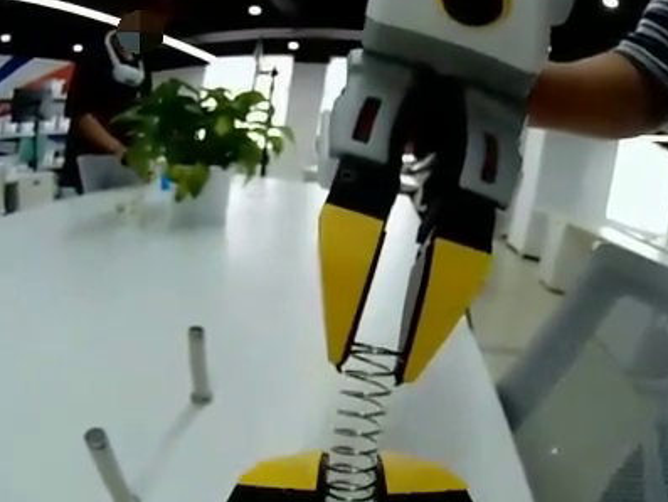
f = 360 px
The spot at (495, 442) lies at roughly 20.8 centimetres from the camera.
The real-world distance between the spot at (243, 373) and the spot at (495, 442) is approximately 20.0 centimetres.
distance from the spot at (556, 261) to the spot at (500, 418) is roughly 371.5 centimetres
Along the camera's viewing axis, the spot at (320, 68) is 485.6 centimetres out.
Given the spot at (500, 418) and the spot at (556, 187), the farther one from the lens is the spot at (556, 187).
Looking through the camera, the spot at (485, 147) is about 12.9 centimetres away.
